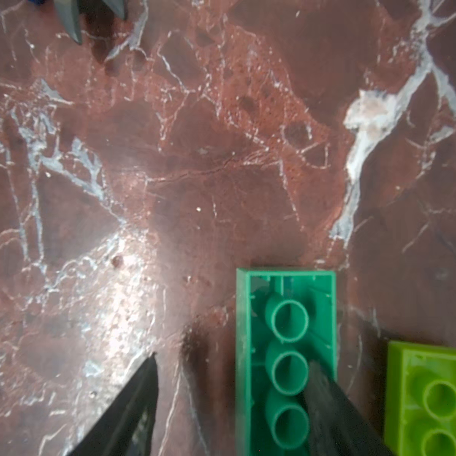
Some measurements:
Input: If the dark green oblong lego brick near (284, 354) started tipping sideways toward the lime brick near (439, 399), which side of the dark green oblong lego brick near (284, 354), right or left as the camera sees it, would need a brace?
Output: Right
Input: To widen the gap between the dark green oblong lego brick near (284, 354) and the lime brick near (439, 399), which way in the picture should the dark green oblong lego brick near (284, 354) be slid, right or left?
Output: Left
